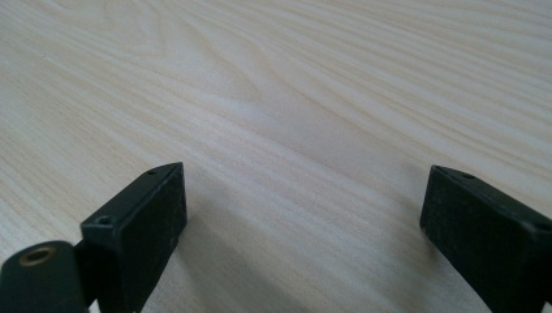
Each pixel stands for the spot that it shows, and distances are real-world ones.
The distance separating the spot at x=383, y=102 and the spot at x=448, y=205 is roughly 2.5 in.
Of the spot at x=216, y=118 and the spot at x=448, y=205, the shallower in depth is the spot at x=448, y=205.
As far as I can tell, the spot at x=29, y=154 is 4.5 in from the camera.
Seen from the camera, of the spot at x=345, y=241 and the spot at x=383, y=102 the further one is the spot at x=383, y=102.
The depth of the spot at x=393, y=271 is 3.7 in.
The spot at x=352, y=249 is at a depth of 3.8 in.
